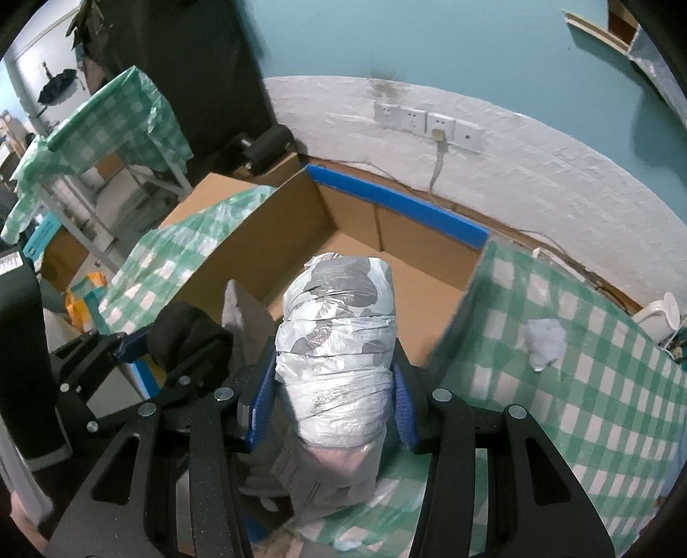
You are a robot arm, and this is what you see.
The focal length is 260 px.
Does the camera see point column 512, row 386 from a shorter distance than point column 283, row 112? Answer yes or no.
Yes.

Does the camera see point column 323, row 348 from a shorter distance than point column 247, row 90? Answer yes or no.
Yes.

Does the camera see point column 134, row 190 from a shorter distance than point column 238, row 429? Answer yes or no.
No.

What's the camera depth reading for point column 376, row 219 in millimetres?
Approx. 295mm.

Determine the distance from point column 512, row 386 to point column 323, row 348. (Unit: millimetres)
Approx. 264mm.

What's the straight distance from point column 134, row 190 over to point column 376, row 219 in millimetres?
Approx. 1932mm.

Say how far point column 247, row 90 is from point column 283, row 112. (Unit: millimetres)
Approx. 183mm.

